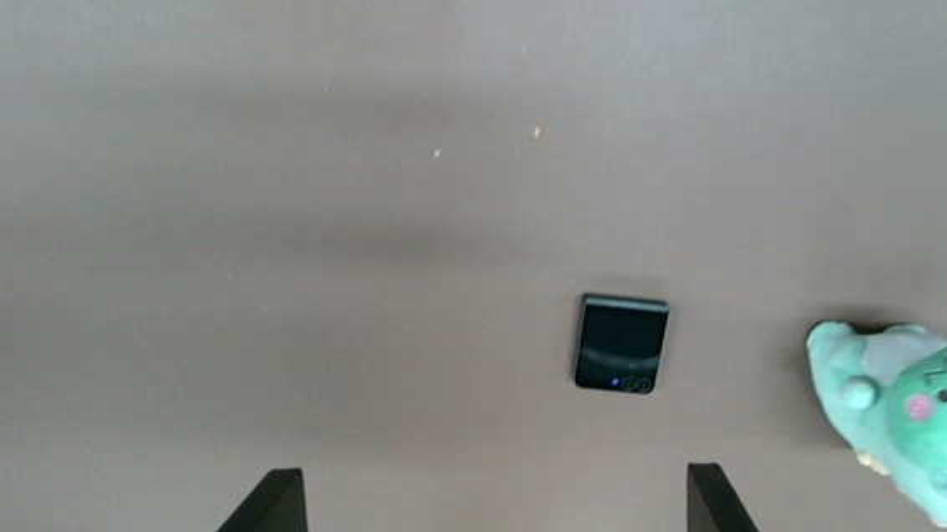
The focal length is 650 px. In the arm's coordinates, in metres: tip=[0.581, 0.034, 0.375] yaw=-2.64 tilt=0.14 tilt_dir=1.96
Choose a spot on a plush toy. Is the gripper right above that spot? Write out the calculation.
Plush toy: at (944, 425)
Where the gripper would land: (528, 197)
Gap right in the image ≈ 0.266 m
Gap up in the image ≈ -0.118 m
Image right, in the arm's axes = (cos(yaw), sin(yaw)) = (cos(-2.64), sin(-2.64)) = (-0.877, -0.481)
Image up, in the arm's axes = (-sin(yaw), cos(yaw)) = (0.481, -0.877)
Move = gap right * image right + gap up * image up = 0.266 * (-0.877, -0.481) + (-0.118) * (0.481, -0.877) = (-0.290, -0.024) m
Goal = tip + move = (0.581, 0.034) + (-0.290, -0.024) = (0.291, 0.010) m
Distance to move = sqrt((-0.290)^2 + (-0.024)^2) = 0.291 m
Lined up (within 0.02 m)? 0.291 >= 0.02, so no
